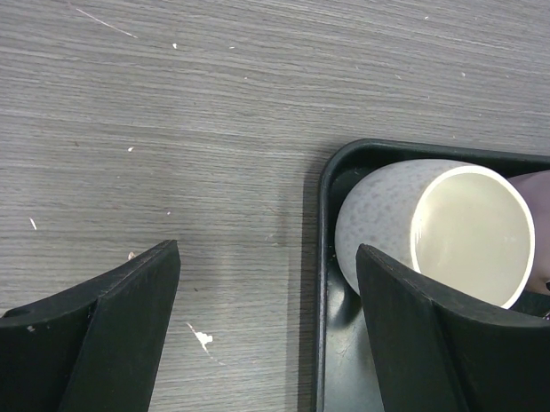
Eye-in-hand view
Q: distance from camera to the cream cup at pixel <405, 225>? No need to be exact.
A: 0.16 meters
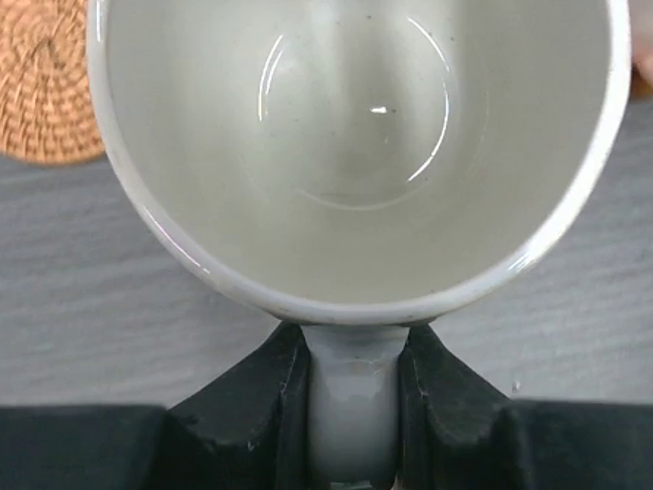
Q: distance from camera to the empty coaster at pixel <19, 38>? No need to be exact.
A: 0.24 meters
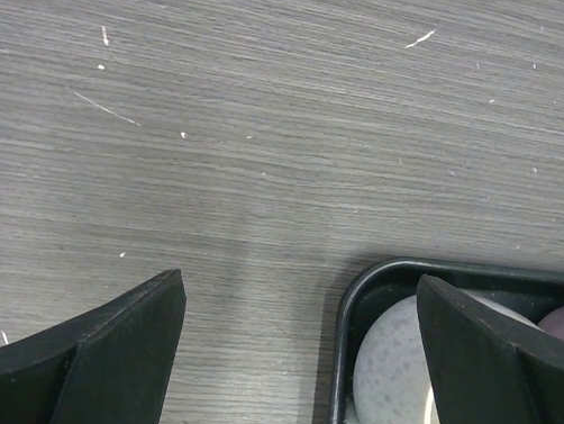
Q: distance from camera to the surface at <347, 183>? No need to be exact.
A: 0.26 meters
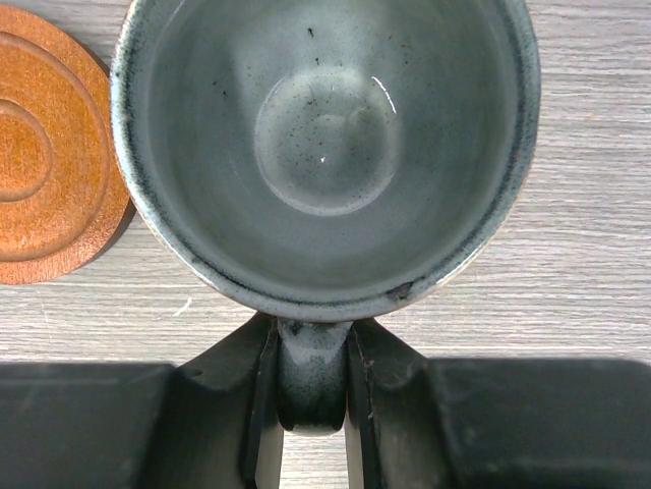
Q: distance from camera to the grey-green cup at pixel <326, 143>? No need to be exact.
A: 0.12 meters
